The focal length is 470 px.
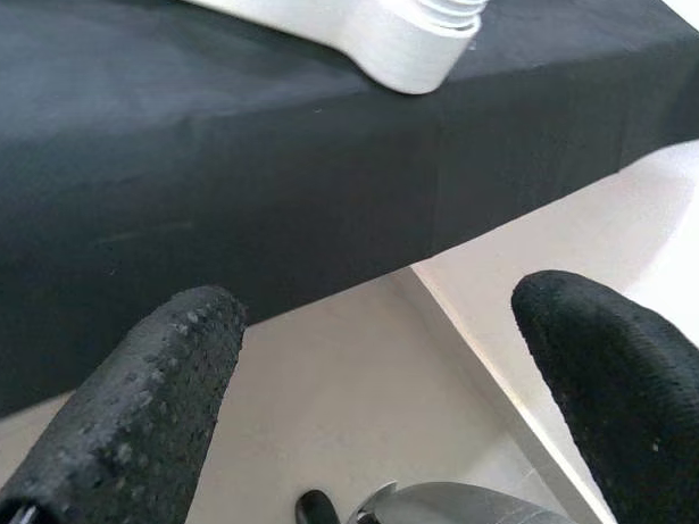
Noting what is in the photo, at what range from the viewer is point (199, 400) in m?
0.08

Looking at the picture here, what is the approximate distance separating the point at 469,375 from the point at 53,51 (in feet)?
2.82

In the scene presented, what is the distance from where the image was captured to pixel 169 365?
6.8 cm

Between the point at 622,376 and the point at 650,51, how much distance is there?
0.47 meters

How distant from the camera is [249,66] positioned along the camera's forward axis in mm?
209

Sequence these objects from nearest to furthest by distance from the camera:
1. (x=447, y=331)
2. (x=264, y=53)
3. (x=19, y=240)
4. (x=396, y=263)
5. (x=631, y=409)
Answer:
1. (x=631, y=409)
2. (x=19, y=240)
3. (x=264, y=53)
4. (x=396, y=263)
5. (x=447, y=331)

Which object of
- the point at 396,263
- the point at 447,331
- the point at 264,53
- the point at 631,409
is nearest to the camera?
the point at 631,409

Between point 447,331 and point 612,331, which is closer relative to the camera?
point 612,331

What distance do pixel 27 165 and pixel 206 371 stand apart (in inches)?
4.92

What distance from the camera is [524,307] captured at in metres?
0.10

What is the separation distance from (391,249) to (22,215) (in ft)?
0.66

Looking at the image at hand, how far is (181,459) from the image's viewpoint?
70 millimetres

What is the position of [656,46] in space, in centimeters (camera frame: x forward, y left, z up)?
(42.3, -28.3, 20.0)

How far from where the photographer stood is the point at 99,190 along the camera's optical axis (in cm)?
17.2

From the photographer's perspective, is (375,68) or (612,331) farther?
(375,68)

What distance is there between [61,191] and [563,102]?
0.34 m

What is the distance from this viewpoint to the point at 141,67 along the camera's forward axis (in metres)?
0.19

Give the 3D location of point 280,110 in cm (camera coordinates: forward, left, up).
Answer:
(20.3, 3.1, 6.6)

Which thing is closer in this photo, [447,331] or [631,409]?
[631,409]

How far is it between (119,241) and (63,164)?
0.121 ft

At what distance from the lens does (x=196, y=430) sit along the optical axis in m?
0.07

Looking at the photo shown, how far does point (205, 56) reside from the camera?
0.20m

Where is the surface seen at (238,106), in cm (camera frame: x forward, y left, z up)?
(19.4, 4.7, 6.5)
